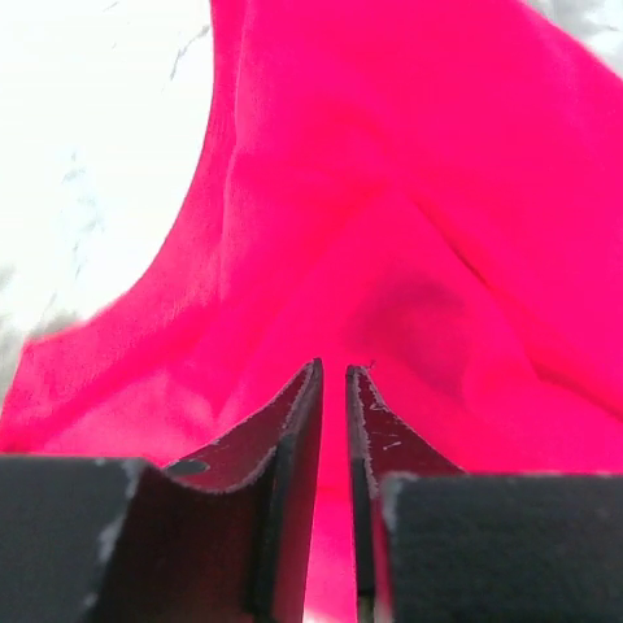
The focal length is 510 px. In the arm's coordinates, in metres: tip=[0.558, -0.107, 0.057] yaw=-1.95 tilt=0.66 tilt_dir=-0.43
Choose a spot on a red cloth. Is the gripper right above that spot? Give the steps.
Red cloth: at (435, 197)
Spot straight below the gripper: (334, 349)
Error right in the image ≈ 0.033 m
Error up in the image ≈ 0.051 m
Image right, in the arm's axes = (cos(yaw), sin(yaw)) = (cos(-1.95), sin(-1.95)) = (-0.370, -0.929)
Image up, in the arm's axes = (-sin(yaw), cos(yaw)) = (0.929, -0.370)
Move = error right × image right + error up × image up = 0.033 × (-0.370, -0.929) + 0.051 × (0.929, -0.370) = (0.035, -0.050) m
New position = tip + move = (0.558, -0.107) + (0.035, -0.050) = (0.593, -0.157) m
Distance to move = √(0.035² + (-0.050)²) = 0.061 m
Lined up (within 0.02 m)? 0.061 ≥ 0.02, so no
